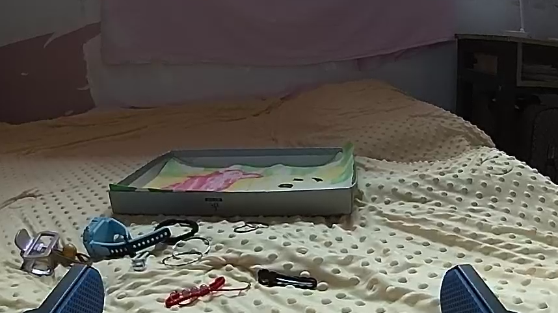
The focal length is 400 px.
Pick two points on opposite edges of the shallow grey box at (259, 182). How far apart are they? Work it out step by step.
Actual span ≈ 36.1 cm
Edge pixels: (109, 186), (355, 180)
Span in the image = √((355 − 109)² + (186 − 180)²) = 246 px
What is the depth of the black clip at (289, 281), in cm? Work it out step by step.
Actual span ≈ 5.9 cm
Edge pixels: (256, 275), (317, 286)
Span in the image = √((317 − 256)² + (286 − 275)²) = 62 px
Distance = focal length × actual span / span in the image = 400 × 5.9 / 62 = 38.1 cm
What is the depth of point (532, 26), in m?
1.34
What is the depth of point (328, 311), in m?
0.32
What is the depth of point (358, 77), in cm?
142.7
